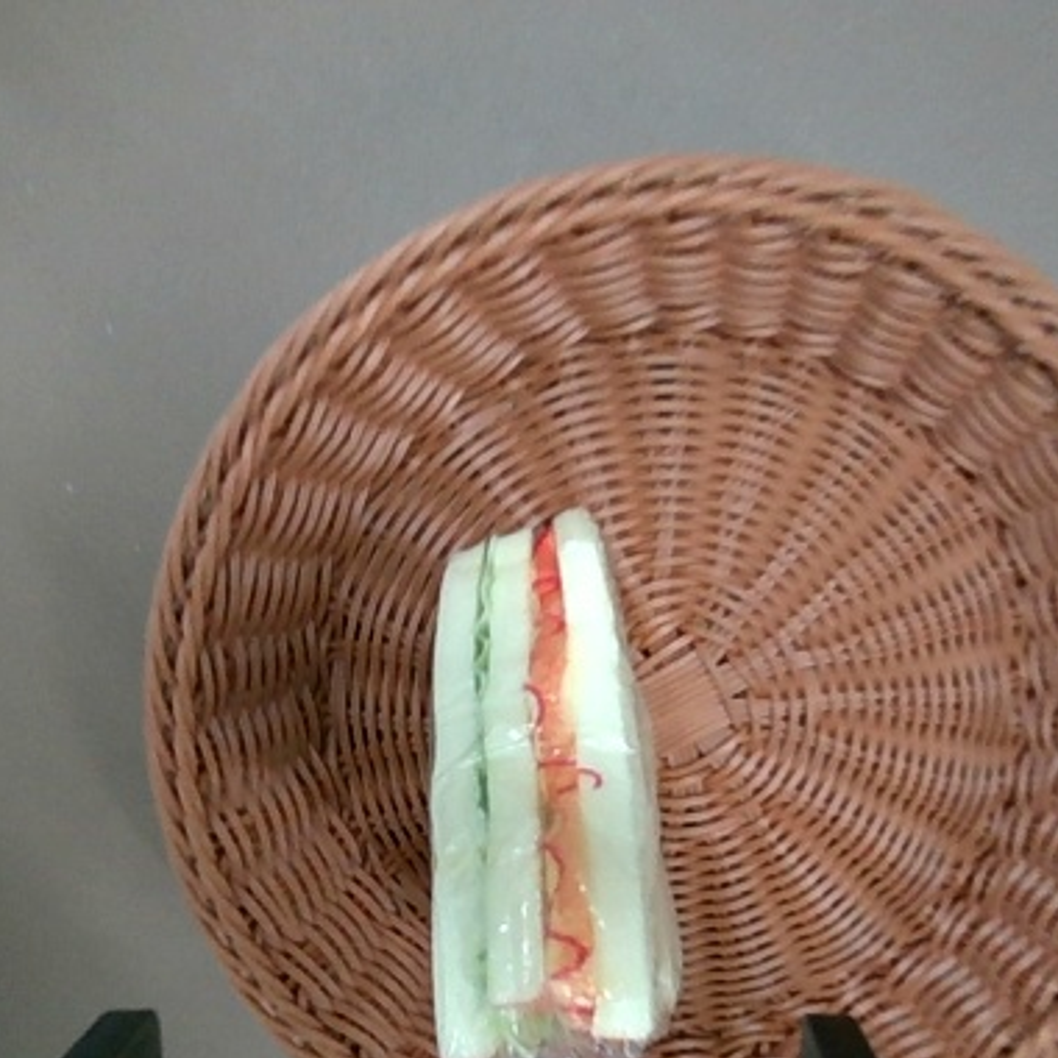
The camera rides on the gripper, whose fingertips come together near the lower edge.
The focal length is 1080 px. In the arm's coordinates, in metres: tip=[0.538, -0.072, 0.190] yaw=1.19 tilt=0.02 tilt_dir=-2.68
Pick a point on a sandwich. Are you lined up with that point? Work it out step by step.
Sandwich: pixel (549, 811)
Going straight down, the gripper lands at: (521, 858)
Offset right in the picture: about 0.007 m
Offset up in the picture: about 0.008 m
Picture right, in the arm's axes = (cos(yaw), sin(yaw)) = (cos(1.19), sin(1.19)) = (0.372, 0.928)
Picture up, in the arm's axes = (-sin(yaw), cos(yaw)) = (-0.928, 0.372)
Move = offset right * picture right + offset up * picture up = 0.007 * (0.372, 0.928) + 0.008 * (-0.928, 0.372) = (-0.005, 0.009) m
Goal = tip + move = (0.538, -0.072) + (-0.005, 0.009) = (0.533, -0.063) m
Length of the move = sqrt((-0.005)^2 + 0.009^2) = 0.010 m
Lined up (within 0.02 m)? 0.010 < 0.02, so yes
